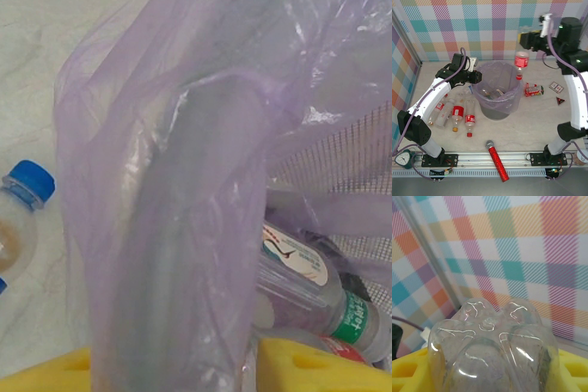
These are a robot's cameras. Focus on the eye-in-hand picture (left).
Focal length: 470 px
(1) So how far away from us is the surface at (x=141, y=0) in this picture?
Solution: 40.3 centimetres
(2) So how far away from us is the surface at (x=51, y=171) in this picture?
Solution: 33.8 centimetres
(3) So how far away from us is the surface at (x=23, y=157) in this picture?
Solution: 33.6 centimetres
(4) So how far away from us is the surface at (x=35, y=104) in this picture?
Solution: 34.9 centimetres
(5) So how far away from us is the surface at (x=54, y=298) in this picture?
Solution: 31.6 centimetres
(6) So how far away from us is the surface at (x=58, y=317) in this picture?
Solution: 31.4 centimetres
